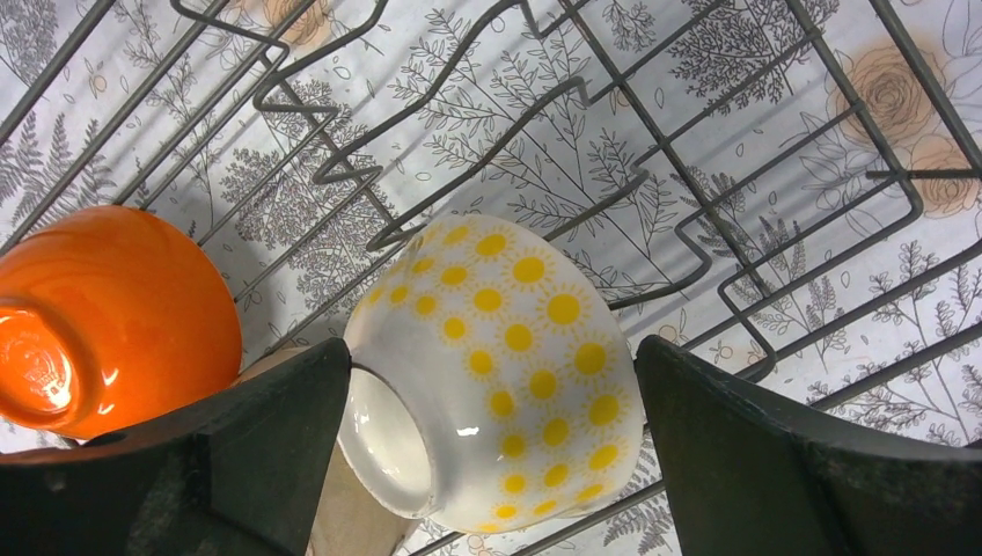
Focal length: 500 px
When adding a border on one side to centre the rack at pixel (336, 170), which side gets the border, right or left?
left
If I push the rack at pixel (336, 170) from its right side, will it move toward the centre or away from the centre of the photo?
away from the centre
